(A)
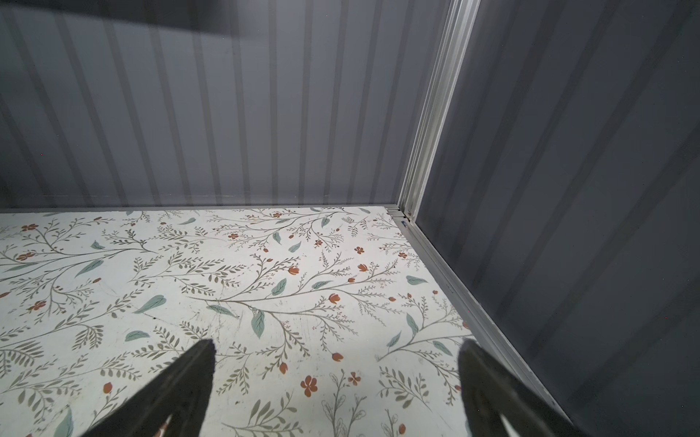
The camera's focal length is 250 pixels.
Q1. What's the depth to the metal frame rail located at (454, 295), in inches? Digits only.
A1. 14.7

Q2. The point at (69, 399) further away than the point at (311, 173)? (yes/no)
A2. no

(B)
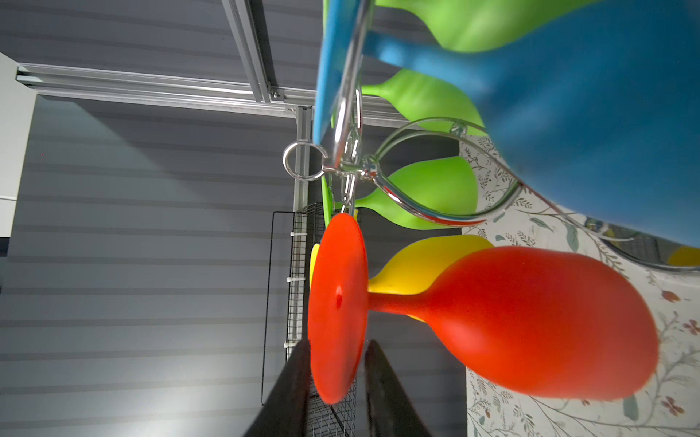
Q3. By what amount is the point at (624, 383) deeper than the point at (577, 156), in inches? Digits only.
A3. 1.1

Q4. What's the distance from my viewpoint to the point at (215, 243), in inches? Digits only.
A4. 20.8

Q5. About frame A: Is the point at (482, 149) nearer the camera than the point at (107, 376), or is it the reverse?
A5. point at (107, 376)

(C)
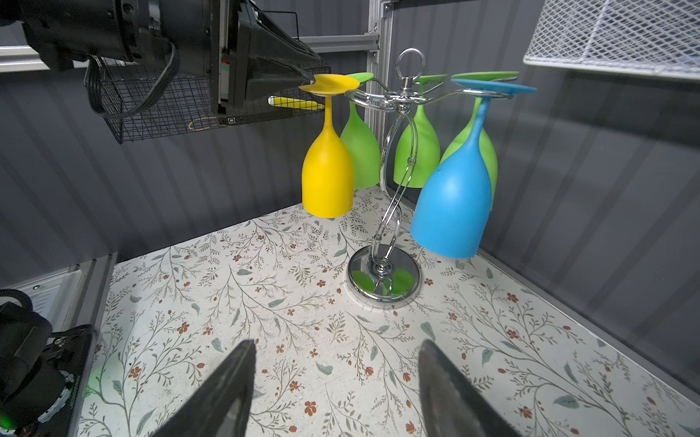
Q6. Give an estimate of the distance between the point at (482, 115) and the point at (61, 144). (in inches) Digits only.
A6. 27.5

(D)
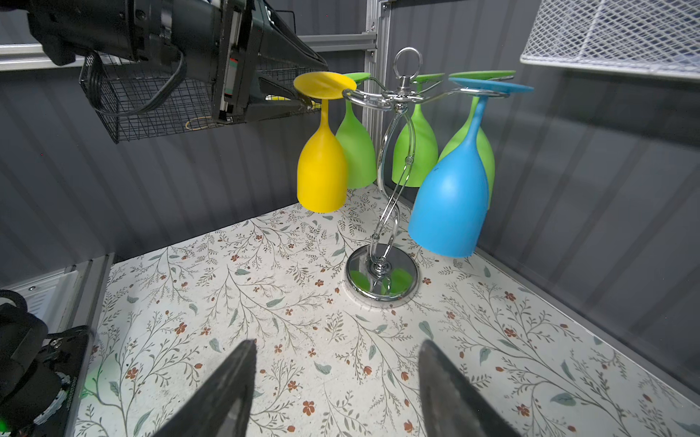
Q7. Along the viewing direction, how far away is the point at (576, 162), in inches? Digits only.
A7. 15.2

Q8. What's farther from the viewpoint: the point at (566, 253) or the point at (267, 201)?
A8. point at (267, 201)

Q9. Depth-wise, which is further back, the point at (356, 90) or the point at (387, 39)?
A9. point at (387, 39)

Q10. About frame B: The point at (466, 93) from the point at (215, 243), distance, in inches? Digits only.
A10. 21.5

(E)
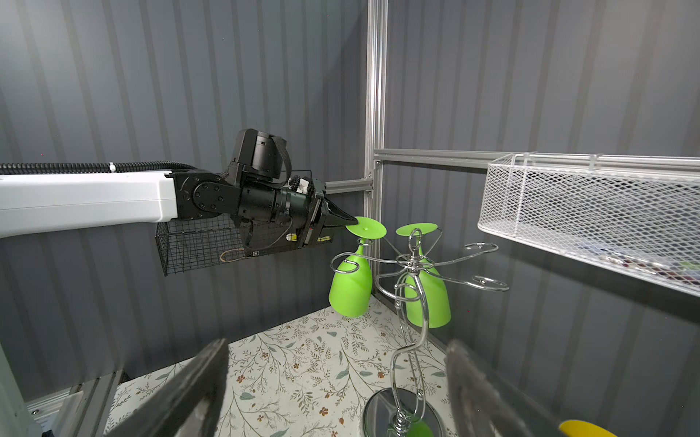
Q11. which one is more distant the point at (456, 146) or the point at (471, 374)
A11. point at (456, 146)

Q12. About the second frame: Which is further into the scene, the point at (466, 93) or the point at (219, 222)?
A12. point at (219, 222)

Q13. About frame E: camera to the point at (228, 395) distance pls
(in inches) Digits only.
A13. 20.6

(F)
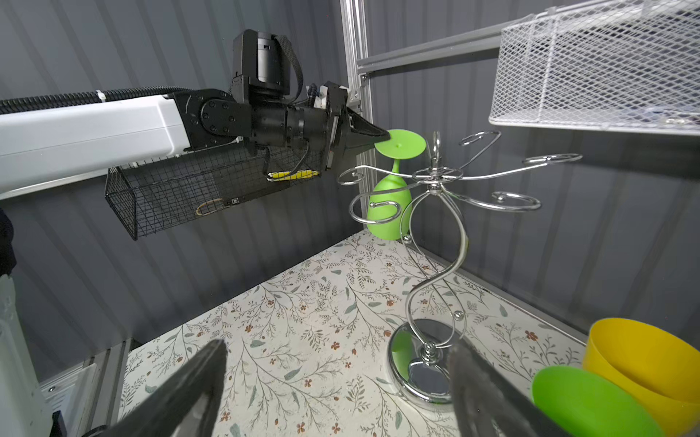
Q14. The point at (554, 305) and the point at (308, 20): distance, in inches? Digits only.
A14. 31.2

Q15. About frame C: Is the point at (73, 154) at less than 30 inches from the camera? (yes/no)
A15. yes

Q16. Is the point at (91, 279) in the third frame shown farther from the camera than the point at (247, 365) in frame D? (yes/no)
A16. yes

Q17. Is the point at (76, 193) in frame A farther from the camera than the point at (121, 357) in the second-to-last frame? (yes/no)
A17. no

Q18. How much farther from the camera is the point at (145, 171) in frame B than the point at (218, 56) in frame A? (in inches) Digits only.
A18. 5.2

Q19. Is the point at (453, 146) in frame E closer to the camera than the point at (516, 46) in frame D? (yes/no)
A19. no

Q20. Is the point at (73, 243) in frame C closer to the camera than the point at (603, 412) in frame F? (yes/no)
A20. no

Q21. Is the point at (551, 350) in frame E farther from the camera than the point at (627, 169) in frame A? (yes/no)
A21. yes

